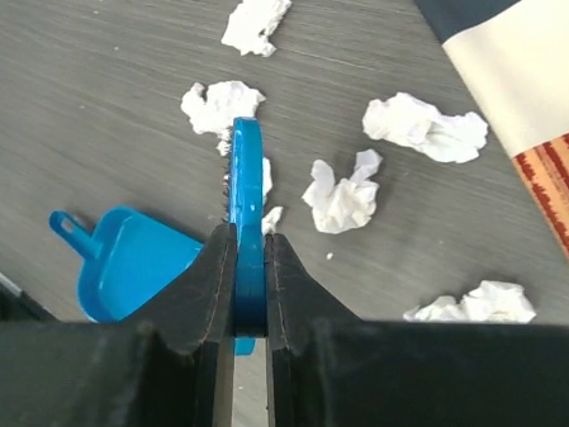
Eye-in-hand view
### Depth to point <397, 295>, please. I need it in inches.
Around 14.1 in.

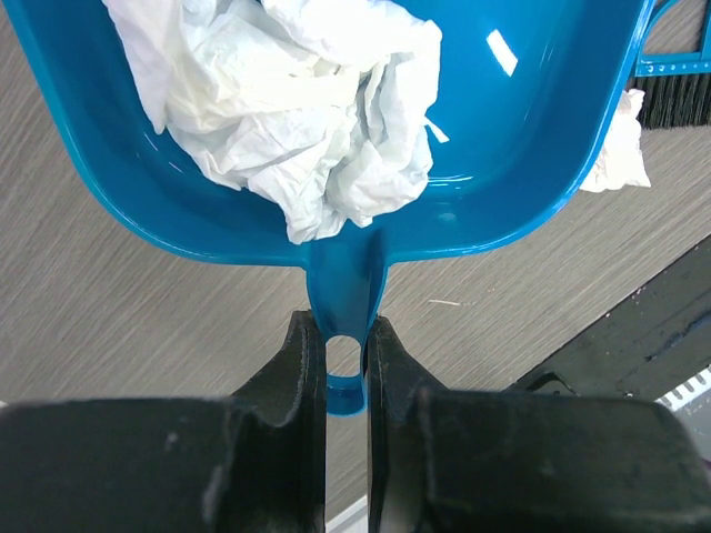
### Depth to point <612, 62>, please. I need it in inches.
Around 3.5 in.

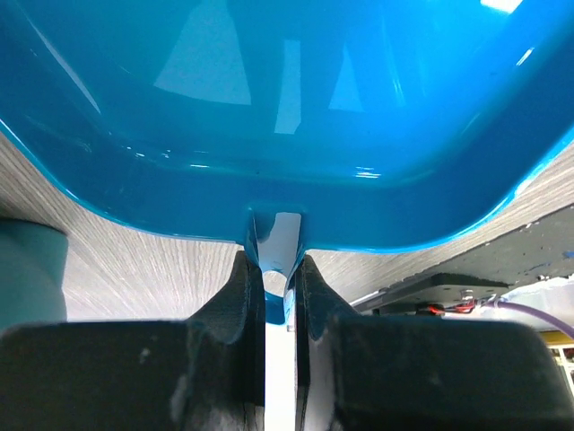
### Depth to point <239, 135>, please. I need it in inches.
Around 4.4 in.

